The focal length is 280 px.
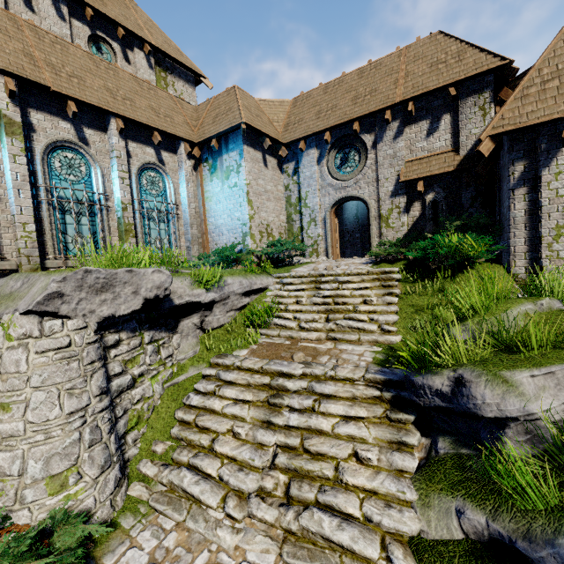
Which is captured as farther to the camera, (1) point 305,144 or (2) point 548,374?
(1) point 305,144

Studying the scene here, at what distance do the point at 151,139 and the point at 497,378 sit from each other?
45.5ft

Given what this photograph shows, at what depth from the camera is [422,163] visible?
11039 mm

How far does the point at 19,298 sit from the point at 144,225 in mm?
7196

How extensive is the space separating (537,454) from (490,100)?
36.6 ft

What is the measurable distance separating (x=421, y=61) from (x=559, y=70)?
18.9 feet

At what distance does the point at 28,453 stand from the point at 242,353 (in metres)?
4.35

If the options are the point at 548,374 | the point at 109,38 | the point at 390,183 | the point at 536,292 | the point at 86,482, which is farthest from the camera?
the point at 109,38

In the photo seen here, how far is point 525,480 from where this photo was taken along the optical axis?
124 inches

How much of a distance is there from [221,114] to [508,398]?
48.3 ft

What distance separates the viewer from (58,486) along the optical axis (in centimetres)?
426

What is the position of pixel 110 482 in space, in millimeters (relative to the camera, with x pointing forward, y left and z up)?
(4812, 2925, -3421)

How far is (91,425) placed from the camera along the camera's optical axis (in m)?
4.78

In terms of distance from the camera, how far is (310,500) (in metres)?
4.23

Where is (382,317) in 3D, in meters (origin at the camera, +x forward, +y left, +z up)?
(7.50, -2.68, -0.95)

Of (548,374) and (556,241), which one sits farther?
(556,241)

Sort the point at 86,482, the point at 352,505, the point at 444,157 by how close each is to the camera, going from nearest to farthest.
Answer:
1. the point at 352,505
2. the point at 86,482
3. the point at 444,157

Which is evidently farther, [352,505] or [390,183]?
[390,183]

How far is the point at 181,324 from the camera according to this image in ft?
26.0

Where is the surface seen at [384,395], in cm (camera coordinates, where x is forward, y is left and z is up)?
(520, -189, -209)

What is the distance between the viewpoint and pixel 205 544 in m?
4.13

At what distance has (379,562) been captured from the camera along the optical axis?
3.57 meters

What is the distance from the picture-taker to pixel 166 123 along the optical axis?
1244cm
